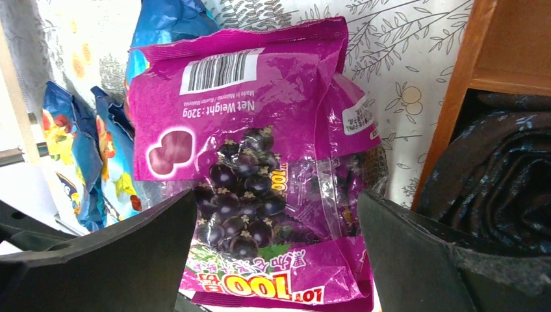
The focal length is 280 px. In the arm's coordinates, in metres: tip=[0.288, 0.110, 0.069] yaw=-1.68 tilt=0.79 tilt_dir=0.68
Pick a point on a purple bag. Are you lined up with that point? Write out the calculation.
Purple bag: pixel (260, 130)
Going straight down, the gripper lands at: (276, 193)
Gap right in the image ≈ -0.004 m
Gap up in the image ≈ 0.035 m
Image right, in the arm's axes = (cos(yaw), sin(yaw)) = (cos(-1.68), sin(-1.68)) = (-0.109, -0.994)
Image up, in the arm's axes = (-sin(yaw), cos(yaw)) = (0.994, -0.109)
Move = gap right * image right + gap up * image up = -0.004 * (-0.109, -0.994) + 0.035 * (0.994, -0.109) = (0.035, 0.000) m
Goal = tip + move = (0.288, 0.110) + (0.035, 0.000) = (0.323, 0.110) m
Length of the move = sqrt(0.035^2 + 0.000^2) = 0.035 m
Lined up (within 0.02 m)? 0.035 >= 0.02, so no
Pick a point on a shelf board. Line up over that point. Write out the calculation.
Shelf board: pixel (492, 80)
Going straight down, the gripper lands at: (276, 193)
Gap right in the image ≈ 0.081 m
Gap up in the image ≈ 0.059 m
Image right, in the arm's axes = (cos(yaw), sin(yaw)) = (cos(-1.68), sin(-1.68)) = (-0.109, -0.994)
Image up, in the arm's axes = (-sin(yaw), cos(yaw)) = (0.994, -0.109)
Move = gap right * image right + gap up * image up = 0.081 * (-0.109, -0.994) + 0.059 * (0.994, -0.109) = (0.050, -0.087) m
Goal = tip + move = (0.288, 0.110) + (0.050, -0.087) = (0.338, 0.023) m
Length of the move = sqrt(0.050^2 + (-0.087)^2) = 0.100 m
Lined up to begin with (within 0.02 m)? 0.100 >= 0.02, so no
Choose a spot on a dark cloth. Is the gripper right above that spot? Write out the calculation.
Dark cloth: pixel (486, 191)
Going straight down, the gripper lands at: (276, 193)
Gap right in the image ≈ 0.088 m
Gap up in the image ≈ 0.017 m
Image right, in the arm's axes = (cos(yaw), sin(yaw)) = (cos(-1.68), sin(-1.68)) = (-0.109, -0.994)
Image up, in the arm's axes = (-sin(yaw), cos(yaw)) = (0.994, -0.109)
Move = gap right * image right + gap up * image up = 0.088 * (-0.109, -0.994) + 0.017 * (0.994, -0.109) = (0.007, -0.089) m
Goal = tip + move = (0.288, 0.110) + (0.007, -0.089) = (0.295, 0.021) m
Length of the move = sqrt(0.007^2 + (-0.089)^2) = 0.089 m
Lined up (within 0.02 m)? 0.089 >= 0.02, so no
